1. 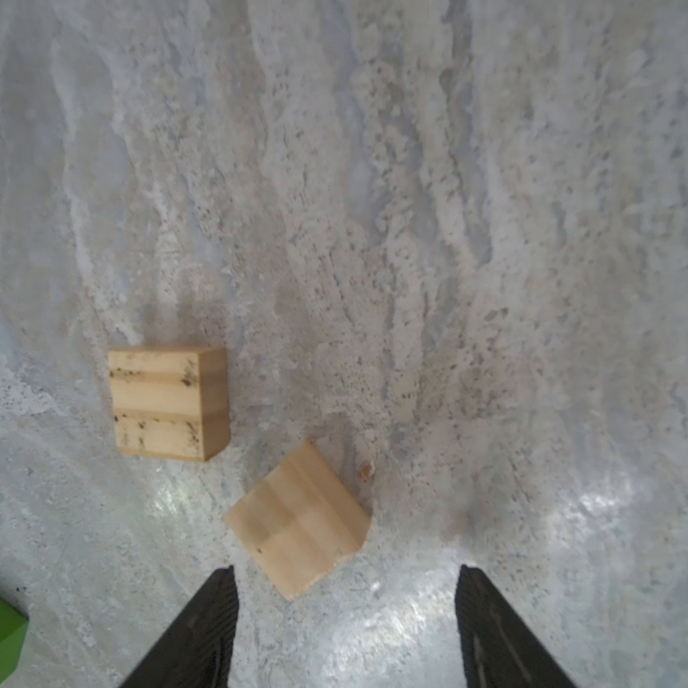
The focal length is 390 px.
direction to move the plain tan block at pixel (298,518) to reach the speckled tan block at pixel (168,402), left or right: left
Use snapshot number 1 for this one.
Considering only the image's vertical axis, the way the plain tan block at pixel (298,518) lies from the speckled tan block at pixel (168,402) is down.
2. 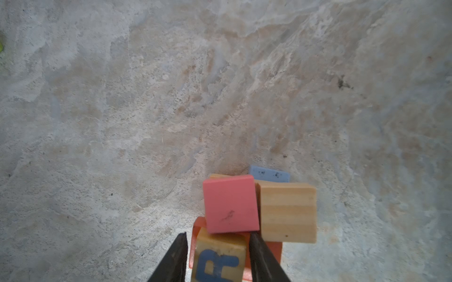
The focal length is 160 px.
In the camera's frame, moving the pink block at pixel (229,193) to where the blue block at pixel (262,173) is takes 2.7 cm to the right, 0.7 cm up and 2.6 cm forward.
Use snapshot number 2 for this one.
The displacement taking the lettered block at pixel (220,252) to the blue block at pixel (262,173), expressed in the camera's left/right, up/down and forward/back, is 3.2 cm to the right, 3.7 cm up and 3.0 cm forward.
